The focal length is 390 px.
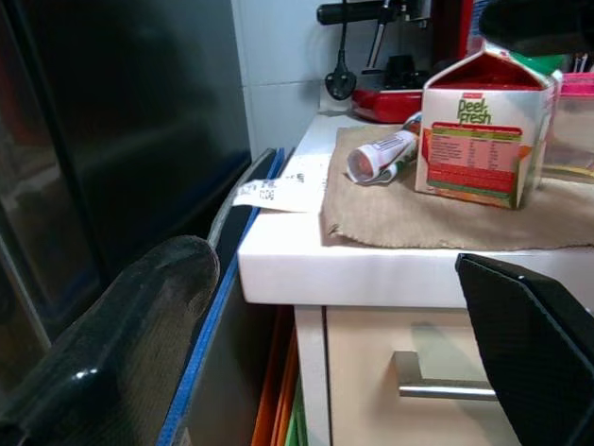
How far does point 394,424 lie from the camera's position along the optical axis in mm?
278

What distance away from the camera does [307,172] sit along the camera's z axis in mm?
322

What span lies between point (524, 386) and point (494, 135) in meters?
0.184

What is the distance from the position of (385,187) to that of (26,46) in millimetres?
247

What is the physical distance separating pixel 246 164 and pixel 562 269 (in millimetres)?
538

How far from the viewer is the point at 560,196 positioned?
0.247m

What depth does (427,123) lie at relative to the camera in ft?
0.807

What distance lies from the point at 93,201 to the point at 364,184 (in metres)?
0.201

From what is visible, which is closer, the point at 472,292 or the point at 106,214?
the point at 472,292

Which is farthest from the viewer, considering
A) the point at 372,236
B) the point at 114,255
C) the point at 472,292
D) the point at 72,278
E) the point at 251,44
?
the point at 251,44

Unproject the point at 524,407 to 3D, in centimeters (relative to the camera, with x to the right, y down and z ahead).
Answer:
(4.4, 3.6, 7.3)

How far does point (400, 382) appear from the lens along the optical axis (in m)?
0.235

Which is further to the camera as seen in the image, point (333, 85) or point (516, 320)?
point (333, 85)

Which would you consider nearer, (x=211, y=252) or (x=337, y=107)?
(x=211, y=252)

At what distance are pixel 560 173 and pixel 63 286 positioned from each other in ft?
1.163

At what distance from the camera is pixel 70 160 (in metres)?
0.262

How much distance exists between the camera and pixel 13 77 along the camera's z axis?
221 mm

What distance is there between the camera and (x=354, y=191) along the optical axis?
27.4 centimetres

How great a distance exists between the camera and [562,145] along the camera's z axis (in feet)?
0.899

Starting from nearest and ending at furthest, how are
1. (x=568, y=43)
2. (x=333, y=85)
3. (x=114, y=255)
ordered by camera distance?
1. (x=568, y=43)
2. (x=114, y=255)
3. (x=333, y=85)

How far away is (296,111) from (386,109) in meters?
0.261

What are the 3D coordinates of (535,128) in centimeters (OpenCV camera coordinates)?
(13.2, -5.3, 21.0)

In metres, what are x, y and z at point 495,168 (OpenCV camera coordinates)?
(0.119, -0.033, 0.228)
